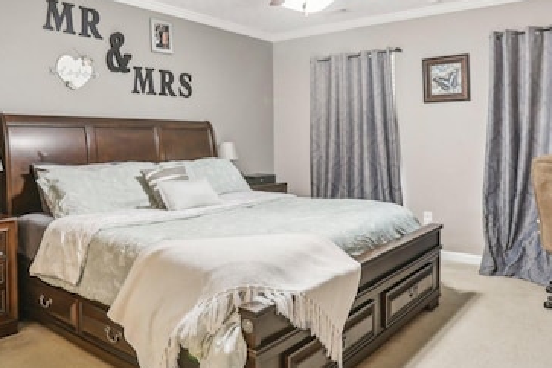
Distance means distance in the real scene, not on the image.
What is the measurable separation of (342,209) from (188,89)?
238 centimetres

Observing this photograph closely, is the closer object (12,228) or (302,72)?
(12,228)

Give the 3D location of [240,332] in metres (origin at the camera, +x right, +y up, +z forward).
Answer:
(-0.15, -0.58, 1.90)

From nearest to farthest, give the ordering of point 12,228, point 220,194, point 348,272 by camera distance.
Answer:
point 348,272 < point 12,228 < point 220,194

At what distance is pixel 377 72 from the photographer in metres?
4.95

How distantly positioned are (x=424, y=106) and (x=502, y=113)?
76cm

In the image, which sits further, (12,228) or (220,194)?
(220,194)

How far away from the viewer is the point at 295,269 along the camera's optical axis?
84.8 inches

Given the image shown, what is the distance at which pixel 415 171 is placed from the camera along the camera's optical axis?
195 inches

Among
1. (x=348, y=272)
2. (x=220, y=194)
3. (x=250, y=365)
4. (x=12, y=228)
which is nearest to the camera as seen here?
(x=250, y=365)

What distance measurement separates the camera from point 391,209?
131 inches

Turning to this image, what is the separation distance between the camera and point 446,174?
188 inches

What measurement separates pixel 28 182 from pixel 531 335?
3.60 meters

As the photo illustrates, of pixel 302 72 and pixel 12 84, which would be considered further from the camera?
pixel 302 72

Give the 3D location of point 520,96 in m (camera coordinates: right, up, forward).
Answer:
(2.21, 0.80, 4.22)

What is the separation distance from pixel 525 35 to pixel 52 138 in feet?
13.6

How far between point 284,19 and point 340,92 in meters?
1.04

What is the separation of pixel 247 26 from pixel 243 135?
1279mm

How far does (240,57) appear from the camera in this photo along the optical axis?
537cm

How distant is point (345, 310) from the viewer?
2294mm

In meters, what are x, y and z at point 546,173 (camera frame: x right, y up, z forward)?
(1.89, 0.09, 3.31)

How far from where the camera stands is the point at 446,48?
4.61 meters

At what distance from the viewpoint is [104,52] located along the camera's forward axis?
399 cm
